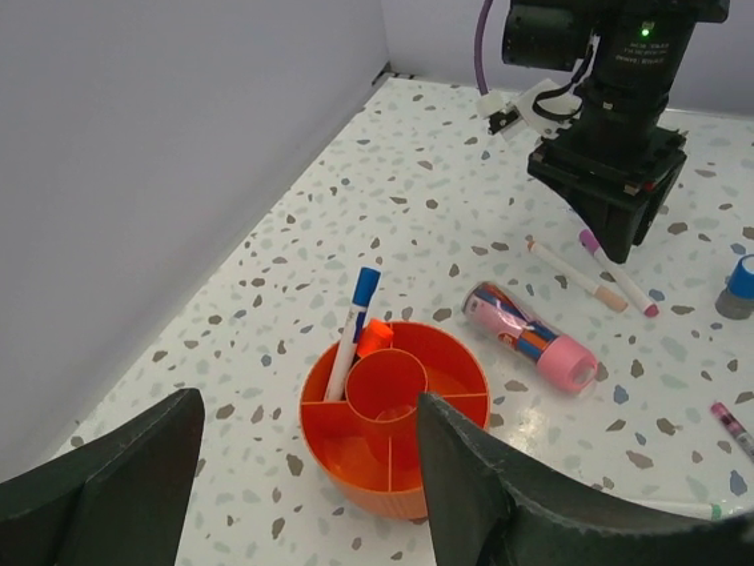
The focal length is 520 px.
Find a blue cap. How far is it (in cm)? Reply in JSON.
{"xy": [368, 281], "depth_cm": 42.6}
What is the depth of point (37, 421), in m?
0.58
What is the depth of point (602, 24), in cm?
36.0
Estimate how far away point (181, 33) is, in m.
0.57
